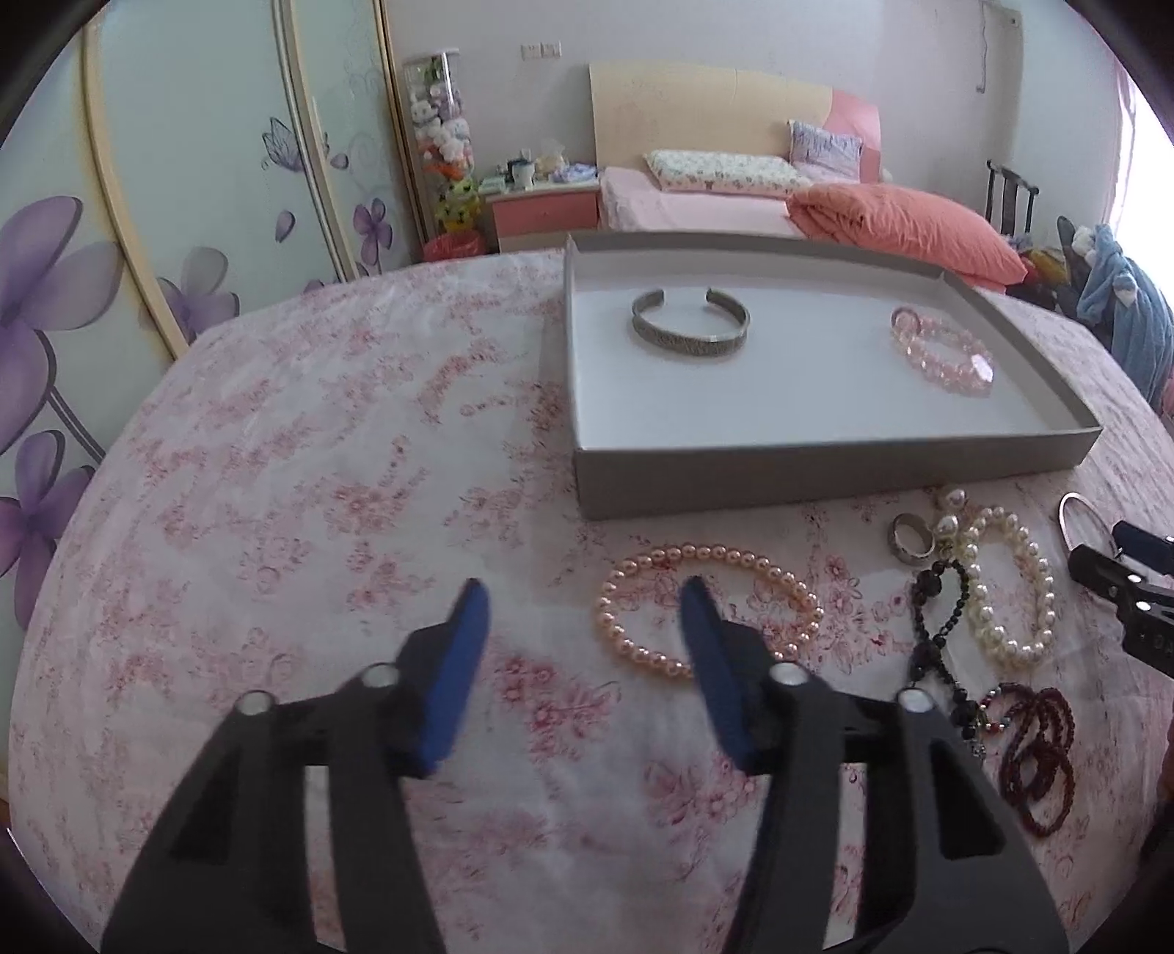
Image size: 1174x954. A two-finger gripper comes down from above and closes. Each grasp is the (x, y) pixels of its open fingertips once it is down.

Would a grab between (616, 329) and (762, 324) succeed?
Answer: Yes

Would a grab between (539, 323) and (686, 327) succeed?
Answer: No

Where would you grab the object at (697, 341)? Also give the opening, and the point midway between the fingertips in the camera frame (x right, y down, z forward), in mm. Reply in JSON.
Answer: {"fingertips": [[613, 317], [767, 335]], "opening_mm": 89, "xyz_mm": [60, -88, 241]}

